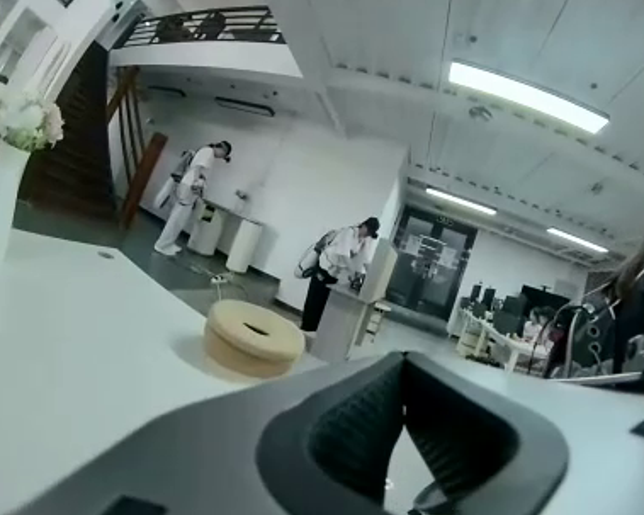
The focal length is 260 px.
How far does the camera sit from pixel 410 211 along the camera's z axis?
4.818 m

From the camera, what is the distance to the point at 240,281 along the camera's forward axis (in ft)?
10.517

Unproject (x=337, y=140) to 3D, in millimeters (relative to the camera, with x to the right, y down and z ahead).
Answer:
(172, -1785, 3686)

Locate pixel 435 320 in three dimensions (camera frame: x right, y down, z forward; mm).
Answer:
(2112, 1266, 4529)

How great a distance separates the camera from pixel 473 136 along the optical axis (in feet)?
7.981

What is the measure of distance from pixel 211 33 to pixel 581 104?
5346mm

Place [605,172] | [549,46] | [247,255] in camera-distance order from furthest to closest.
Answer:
[247,255], [605,172], [549,46]

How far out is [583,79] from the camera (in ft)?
3.083

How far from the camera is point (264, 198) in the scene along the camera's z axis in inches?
155.06

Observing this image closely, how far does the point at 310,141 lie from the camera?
3807 millimetres

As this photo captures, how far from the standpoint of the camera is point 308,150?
3803 millimetres

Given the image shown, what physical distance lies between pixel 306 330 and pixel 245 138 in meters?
3.220

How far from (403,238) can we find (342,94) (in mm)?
2954

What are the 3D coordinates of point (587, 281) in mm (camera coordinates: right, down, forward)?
(5287, 700, 3443)

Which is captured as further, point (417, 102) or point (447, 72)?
point (417, 102)

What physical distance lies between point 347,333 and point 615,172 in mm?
3280

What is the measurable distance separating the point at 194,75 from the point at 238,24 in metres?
1.144

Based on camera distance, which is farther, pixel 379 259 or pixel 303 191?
pixel 303 191

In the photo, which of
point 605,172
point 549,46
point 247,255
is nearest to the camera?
point 549,46

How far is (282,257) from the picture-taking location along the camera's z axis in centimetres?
379.7

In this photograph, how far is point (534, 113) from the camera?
5.169 feet

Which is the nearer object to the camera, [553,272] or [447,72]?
[447,72]

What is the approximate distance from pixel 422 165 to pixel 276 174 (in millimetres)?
2399
